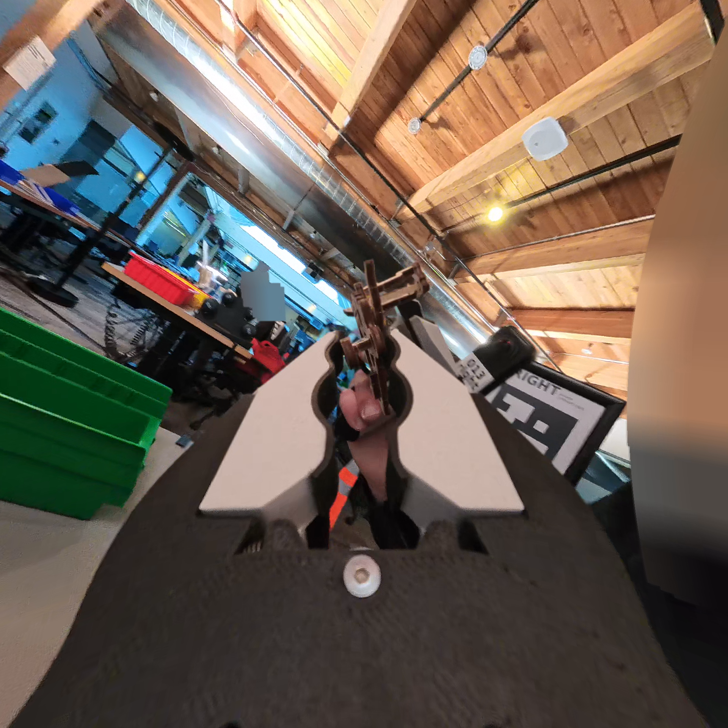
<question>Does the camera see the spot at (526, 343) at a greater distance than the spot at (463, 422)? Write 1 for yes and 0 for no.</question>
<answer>1</answer>
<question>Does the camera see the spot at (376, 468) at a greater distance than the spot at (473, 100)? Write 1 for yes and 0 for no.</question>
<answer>0</answer>
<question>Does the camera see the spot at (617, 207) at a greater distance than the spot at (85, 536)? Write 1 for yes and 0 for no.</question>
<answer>1</answer>
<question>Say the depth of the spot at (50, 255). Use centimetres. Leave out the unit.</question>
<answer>360.8</answer>
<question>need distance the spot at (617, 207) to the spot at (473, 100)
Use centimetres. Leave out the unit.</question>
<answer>152.8</answer>
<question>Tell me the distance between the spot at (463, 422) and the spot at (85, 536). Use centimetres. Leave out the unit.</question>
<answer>41.9</answer>
